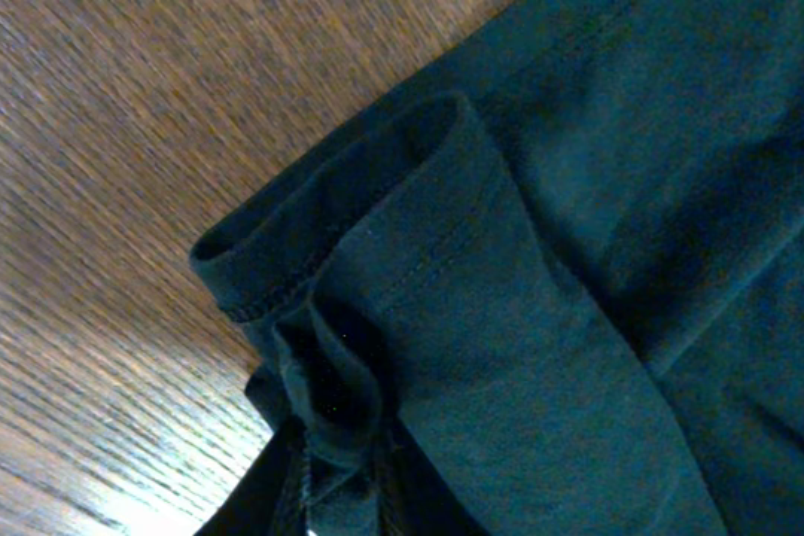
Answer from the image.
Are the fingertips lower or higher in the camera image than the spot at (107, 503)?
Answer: higher
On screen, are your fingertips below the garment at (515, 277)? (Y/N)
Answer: Y
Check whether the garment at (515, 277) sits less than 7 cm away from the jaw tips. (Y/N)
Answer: Y
